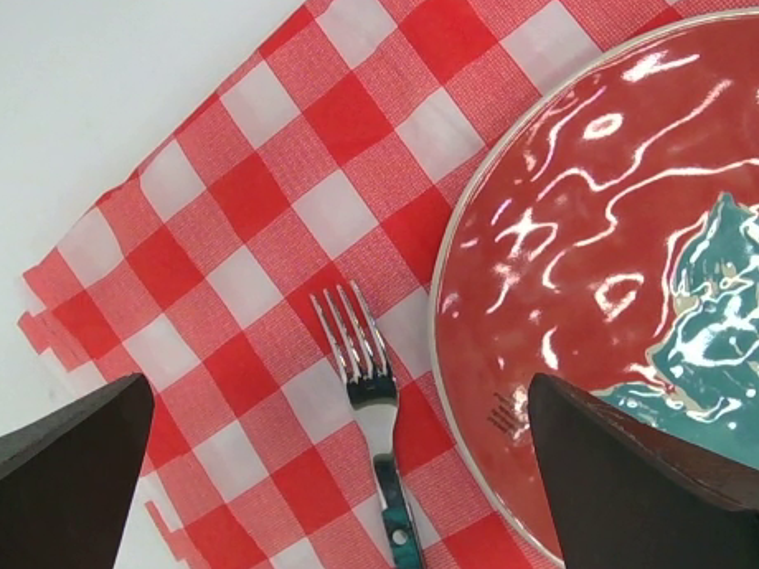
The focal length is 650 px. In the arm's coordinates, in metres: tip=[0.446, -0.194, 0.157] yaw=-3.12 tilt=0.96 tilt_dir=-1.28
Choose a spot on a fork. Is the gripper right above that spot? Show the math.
Fork: at (363, 366)
Where the gripper would land: (444, 366)
Error right in the picture ≈ -0.040 m
Error up in the picture ≈ -0.002 m
Picture right, in the arm's axes = (cos(yaw), sin(yaw)) = (cos(-3.12), sin(-3.12)) = (-1.000, -0.022)
Picture up, in the arm's axes = (-sin(yaw), cos(yaw)) = (0.022, -1.000)
Move = error right × picture right + error up × picture up = -0.040 × (-1.000, -0.022) + (-0.002) × (0.022, -1.000) = (0.040, 0.003) m
Goal = tip + move = (0.446, -0.194) + (0.040, 0.003) = (0.486, -0.191) m
Length of the move = √(0.040² + 0.003²) = 0.040 m
Lined up (within 0.02 m)? 0.040 ≥ 0.02, so no
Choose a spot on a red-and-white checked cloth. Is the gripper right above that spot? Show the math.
Red-and-white checked cloth: at (319, 172)
Where the gripper would land: (444, 366)
Error right in the picture ≈ -0.060 m
Error up in the picture ≈ 0.086 m
Picture right, in the arm's axes = (cos(yaw), sin(yaw)) = (cos(-3.12), sin(-3.12)) = (-1.000, -0.022)
Picture up, in the arm's axes = (-sin(yaw), cos(yaw)) = (0.022, -1.000)
Move = error right × picture right + error up × picture up = -0.060 × (-1.000, -0.022) + 0.086 × (0.022, -1.000) = (0.062, -0.085) m
Goal = tip + move = (0.446, -0.194) + (0.062, -0.085) = (0.508, -0.279) m
Length of the move = √(0.062² + (-0.085)²) = 0.105 m
Lined up (within 0.02 m)? 0.105 ≥ 0.02, so no
